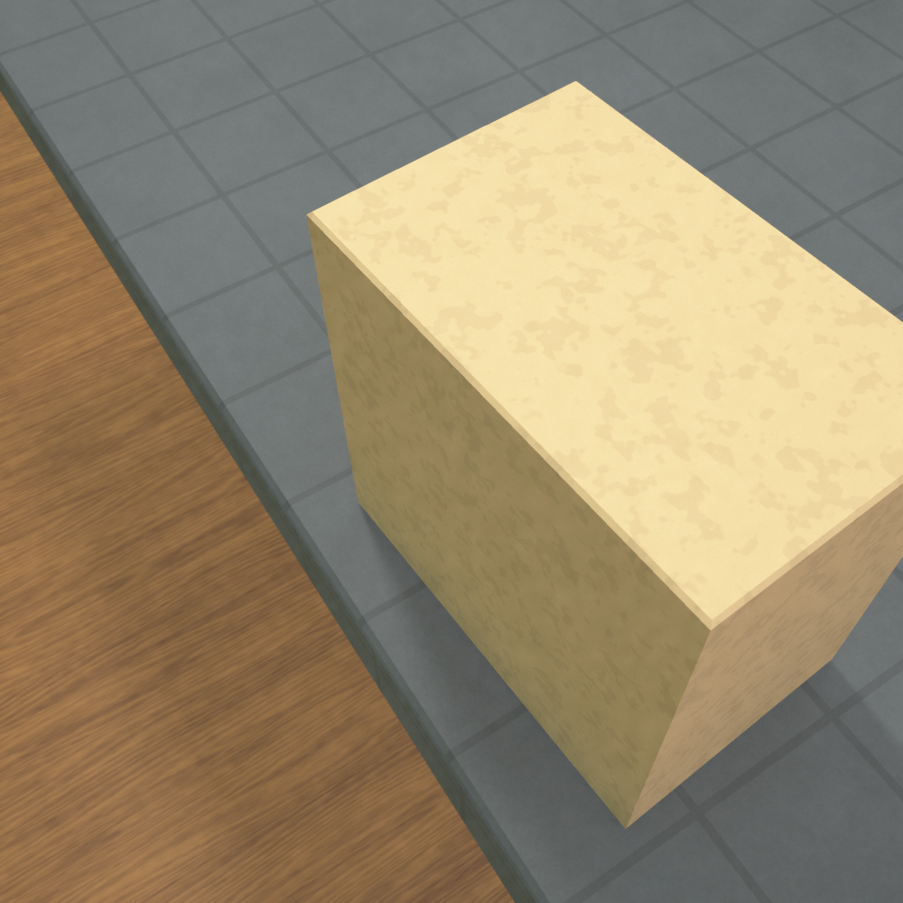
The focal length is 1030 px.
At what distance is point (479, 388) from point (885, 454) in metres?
0.060

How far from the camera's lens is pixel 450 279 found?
17.0cm

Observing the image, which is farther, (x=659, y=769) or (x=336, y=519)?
(x=336, y=519)

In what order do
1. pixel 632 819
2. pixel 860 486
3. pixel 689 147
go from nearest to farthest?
pixel 860 486
pixel 632 819
pixel 689 147

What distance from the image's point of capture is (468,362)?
6.27 inches

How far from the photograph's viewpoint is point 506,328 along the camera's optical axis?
0.163 metres

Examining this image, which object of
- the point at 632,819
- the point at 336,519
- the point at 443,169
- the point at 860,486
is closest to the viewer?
the point at 860,486

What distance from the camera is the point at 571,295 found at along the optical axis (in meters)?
0.167

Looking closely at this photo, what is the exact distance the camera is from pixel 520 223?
17.7 cm

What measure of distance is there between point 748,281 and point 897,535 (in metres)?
0.050

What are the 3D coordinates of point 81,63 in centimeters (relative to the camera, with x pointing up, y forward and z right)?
(13.9, 36.8, -13.2)

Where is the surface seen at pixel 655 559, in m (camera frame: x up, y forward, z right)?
(-0.015, 0.139, 0.028)

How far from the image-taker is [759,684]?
0.190m

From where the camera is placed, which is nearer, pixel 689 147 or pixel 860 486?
pixel 860 486

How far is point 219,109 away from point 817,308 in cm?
25.0

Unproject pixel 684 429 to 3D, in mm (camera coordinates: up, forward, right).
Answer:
(3, 151, 34)

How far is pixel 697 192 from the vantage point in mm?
180

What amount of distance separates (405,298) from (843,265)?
0.185 m

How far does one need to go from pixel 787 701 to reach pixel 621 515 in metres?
0.108

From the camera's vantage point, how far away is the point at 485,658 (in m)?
0.234

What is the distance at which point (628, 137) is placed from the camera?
189mm

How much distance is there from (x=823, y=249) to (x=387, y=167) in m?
0.138

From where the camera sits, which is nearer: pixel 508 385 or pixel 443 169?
pixel 508 385
